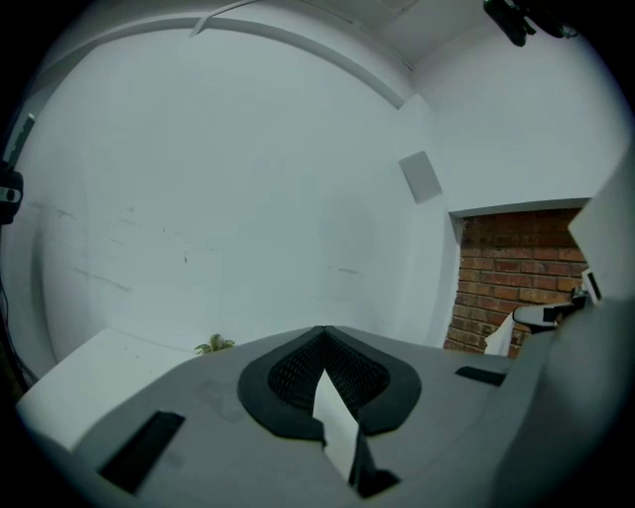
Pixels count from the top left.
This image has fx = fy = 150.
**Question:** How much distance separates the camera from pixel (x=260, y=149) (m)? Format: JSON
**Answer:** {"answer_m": 0.350}

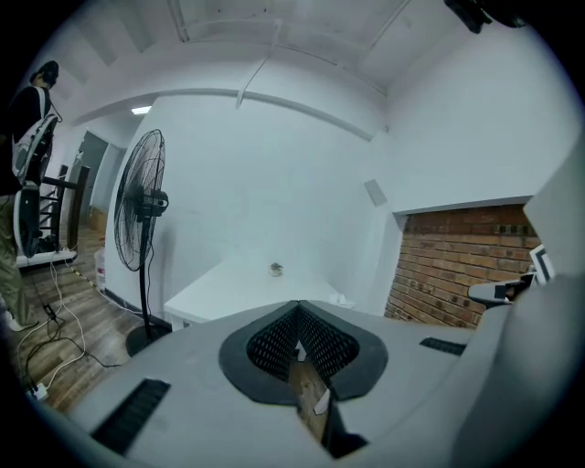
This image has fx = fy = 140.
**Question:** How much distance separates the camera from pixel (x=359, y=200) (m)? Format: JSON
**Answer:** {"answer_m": 1.058}

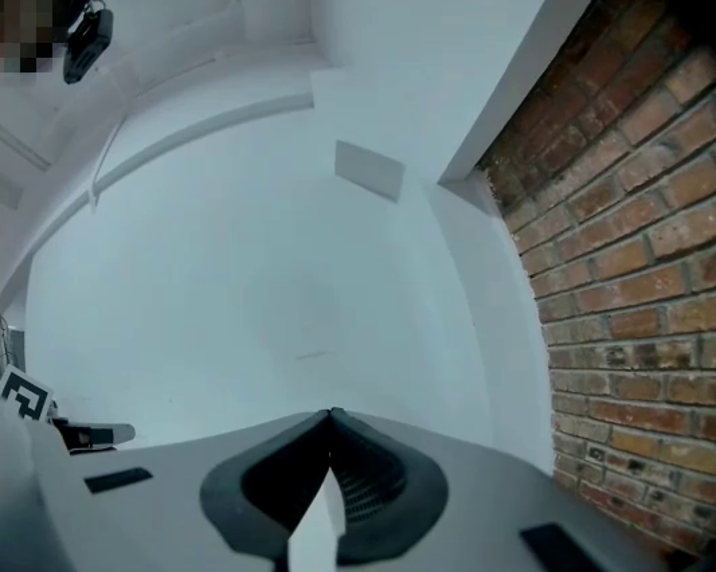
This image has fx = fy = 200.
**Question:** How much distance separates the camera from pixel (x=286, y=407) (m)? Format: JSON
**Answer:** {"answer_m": 0.446}

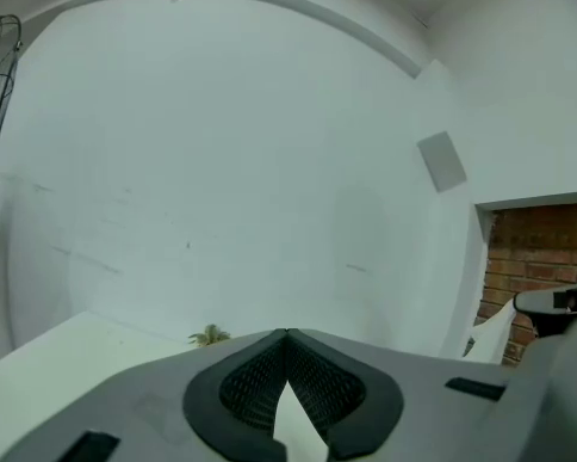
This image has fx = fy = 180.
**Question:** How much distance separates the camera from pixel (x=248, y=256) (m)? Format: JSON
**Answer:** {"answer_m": 0.423}

